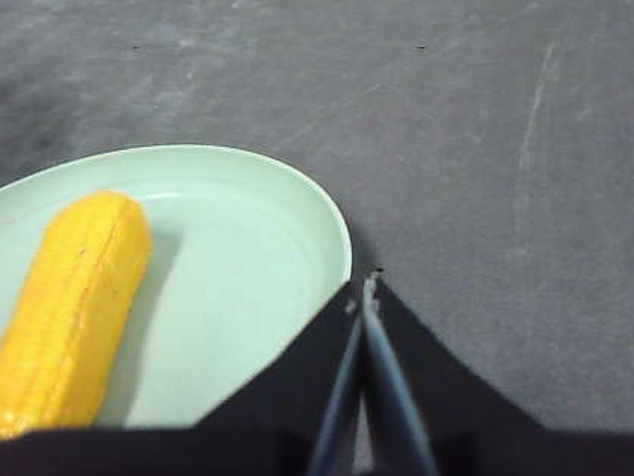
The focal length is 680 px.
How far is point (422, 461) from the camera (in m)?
0.078
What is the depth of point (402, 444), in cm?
8.9
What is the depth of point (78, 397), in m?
0.234
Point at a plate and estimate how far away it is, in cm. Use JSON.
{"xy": [252, 249], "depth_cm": 32.4}
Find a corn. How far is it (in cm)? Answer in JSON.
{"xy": [56, 349], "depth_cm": 23.7}
